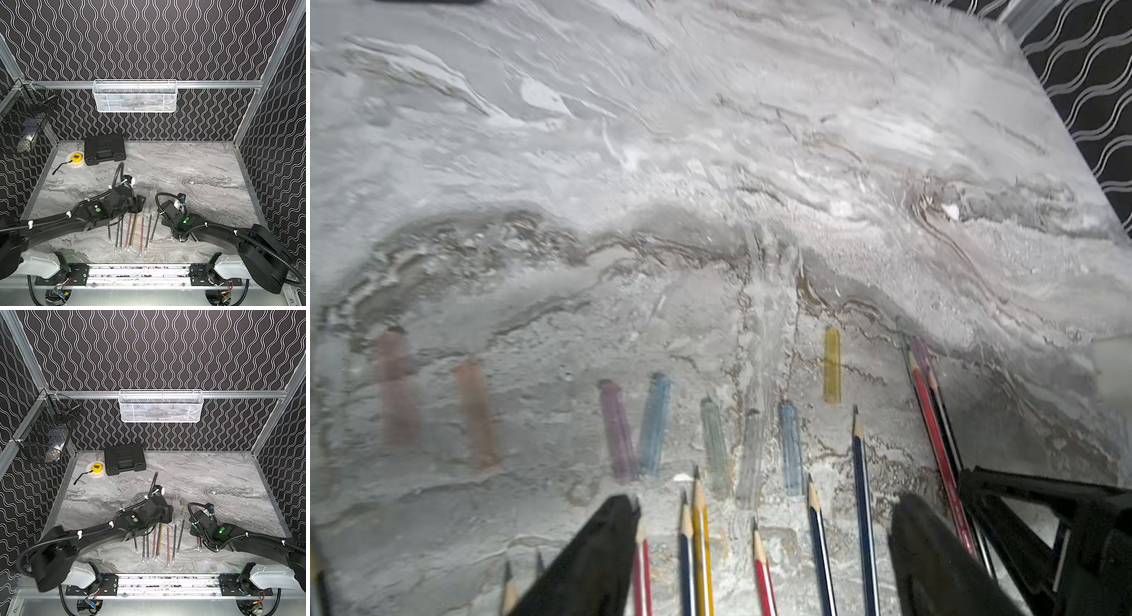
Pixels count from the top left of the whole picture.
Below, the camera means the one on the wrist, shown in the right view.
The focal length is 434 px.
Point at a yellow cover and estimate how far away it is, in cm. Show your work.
Location: (833, 366)
Edges: (830, 326), (833, 404)
Apparent size = sqrt((833 - 830)^2 + (404 - 326)^2) = 78 px
Actual size ≈ 4.9 cm
Distance from the camera = focal length * actual size / apparent size = 434 * 4.9 / 78 = 27.3 cm
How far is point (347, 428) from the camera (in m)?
0.182
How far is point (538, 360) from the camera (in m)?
0.220
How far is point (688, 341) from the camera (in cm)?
25.5
